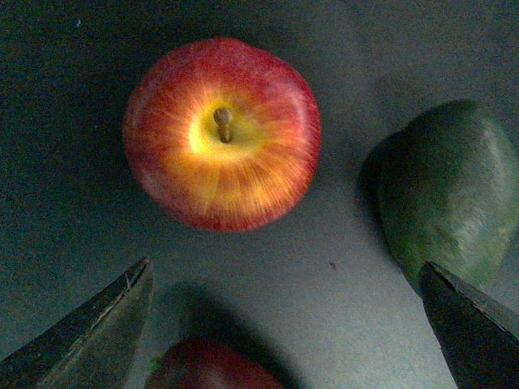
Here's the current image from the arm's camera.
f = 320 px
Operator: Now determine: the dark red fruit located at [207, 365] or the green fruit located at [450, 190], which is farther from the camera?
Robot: the dark red fruit
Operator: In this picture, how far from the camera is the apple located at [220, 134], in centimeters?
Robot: 12.3 cm.
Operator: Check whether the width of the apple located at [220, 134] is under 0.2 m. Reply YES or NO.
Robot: YES
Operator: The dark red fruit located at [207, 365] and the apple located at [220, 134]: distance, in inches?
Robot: approx 4.2 in
